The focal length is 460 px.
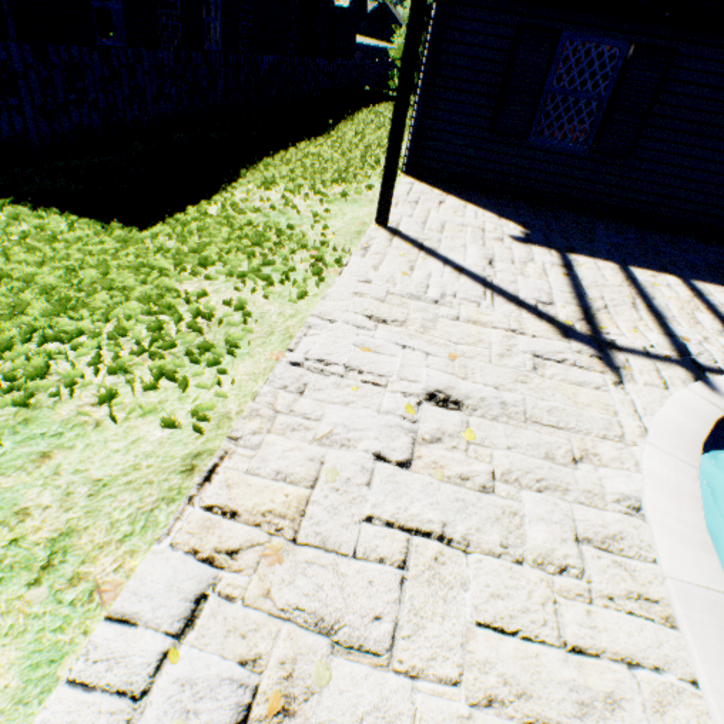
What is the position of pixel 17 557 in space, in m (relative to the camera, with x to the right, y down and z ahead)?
(-1.46, 0.83, 2.00)

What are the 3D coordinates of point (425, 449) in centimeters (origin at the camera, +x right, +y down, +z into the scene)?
(38, 52, 276)

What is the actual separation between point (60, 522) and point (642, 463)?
325 centimetres

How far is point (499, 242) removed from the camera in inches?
237

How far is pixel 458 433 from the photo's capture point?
2.91 m

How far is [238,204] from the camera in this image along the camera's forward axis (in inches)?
226

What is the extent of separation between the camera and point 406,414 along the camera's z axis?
9.83 feet

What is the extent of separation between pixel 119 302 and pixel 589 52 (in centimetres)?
794

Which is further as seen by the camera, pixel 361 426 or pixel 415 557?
pixel 361 426

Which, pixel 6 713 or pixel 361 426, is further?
pixel 361 426

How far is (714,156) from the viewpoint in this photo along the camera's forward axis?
7.24m

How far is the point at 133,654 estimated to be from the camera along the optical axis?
1.73 metres

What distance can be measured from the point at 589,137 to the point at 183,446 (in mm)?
8149

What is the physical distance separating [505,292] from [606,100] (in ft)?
16.1

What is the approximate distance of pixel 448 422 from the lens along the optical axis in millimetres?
2987

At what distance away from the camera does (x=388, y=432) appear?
9.30ft

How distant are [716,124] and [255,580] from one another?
9.19m

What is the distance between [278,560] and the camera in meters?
2.09

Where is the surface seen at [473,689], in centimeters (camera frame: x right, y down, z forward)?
(43, 123, 180)

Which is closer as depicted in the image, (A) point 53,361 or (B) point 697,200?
(A) point 53,361

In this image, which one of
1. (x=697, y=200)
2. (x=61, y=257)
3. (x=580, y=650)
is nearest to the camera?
(x=580, y=650)

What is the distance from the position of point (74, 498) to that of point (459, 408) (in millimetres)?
2254

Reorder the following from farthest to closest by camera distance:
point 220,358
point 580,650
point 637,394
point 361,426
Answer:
point 637,394 → point 220,358 → point 361,426 → point 580,650
